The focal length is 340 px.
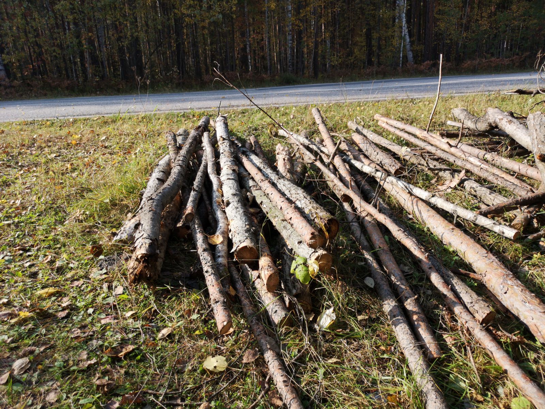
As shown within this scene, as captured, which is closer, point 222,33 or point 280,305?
point 280,305

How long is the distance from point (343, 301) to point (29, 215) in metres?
4.15

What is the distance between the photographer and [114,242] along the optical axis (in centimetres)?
372

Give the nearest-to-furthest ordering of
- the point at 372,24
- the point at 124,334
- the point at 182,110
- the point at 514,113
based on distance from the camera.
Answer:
the point at 124,334
the point at 514,113
the point at 182,110
the point at 372,24

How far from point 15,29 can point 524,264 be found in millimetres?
21156

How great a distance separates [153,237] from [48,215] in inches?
90.0

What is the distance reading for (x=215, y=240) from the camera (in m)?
3.38

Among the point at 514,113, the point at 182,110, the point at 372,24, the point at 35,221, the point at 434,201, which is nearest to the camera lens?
the point at 434,201

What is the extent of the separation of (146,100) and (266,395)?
10135 millimetres

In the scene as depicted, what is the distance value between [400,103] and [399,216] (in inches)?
193

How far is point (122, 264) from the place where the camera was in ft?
11.6

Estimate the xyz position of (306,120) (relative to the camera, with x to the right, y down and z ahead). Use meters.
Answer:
(0.65, -1.63, 6.65)

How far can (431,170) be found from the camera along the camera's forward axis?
4426 mm

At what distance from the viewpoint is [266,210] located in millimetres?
3547

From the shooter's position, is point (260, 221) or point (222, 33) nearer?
point (260, 221)

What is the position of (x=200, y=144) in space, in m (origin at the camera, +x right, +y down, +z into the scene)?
(-1.20, -1.00, 5.73)

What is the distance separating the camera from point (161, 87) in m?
14.5

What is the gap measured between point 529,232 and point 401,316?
1.90 meters

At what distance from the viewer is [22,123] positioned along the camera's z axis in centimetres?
791

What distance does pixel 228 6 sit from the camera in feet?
58.6

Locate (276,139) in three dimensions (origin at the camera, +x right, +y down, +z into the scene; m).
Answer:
(0.06, -1.16, 6.05)

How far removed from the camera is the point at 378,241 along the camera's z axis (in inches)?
132

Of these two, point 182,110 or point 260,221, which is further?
point 182,110
